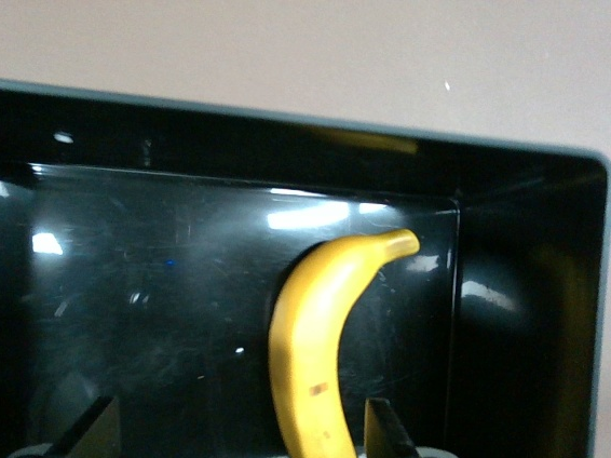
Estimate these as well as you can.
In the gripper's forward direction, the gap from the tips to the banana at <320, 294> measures 7.3cm.
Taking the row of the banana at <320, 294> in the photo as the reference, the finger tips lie below it.
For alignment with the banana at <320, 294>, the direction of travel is right.
